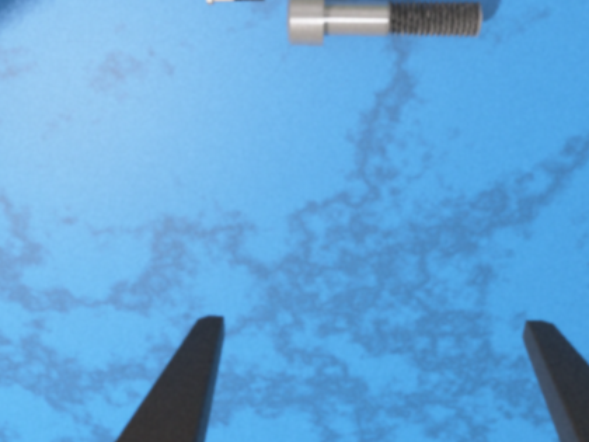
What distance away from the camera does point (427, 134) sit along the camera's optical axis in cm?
34.1

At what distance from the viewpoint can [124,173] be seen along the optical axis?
36.3 cm

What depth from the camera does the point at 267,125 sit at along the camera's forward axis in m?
0.344

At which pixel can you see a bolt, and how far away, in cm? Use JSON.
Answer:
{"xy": [375, 17], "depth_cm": 29.4}

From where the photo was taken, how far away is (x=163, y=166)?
0.360 metres

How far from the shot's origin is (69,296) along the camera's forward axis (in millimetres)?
409

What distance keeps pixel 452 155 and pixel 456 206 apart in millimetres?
31

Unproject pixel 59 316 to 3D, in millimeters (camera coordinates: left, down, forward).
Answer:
(147, 60, 418)

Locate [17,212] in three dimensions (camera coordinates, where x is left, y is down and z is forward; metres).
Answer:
(0.157, -0.005, 0.381)

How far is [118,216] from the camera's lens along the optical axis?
0.378m

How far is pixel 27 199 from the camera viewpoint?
376mm

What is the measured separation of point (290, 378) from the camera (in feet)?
1.420
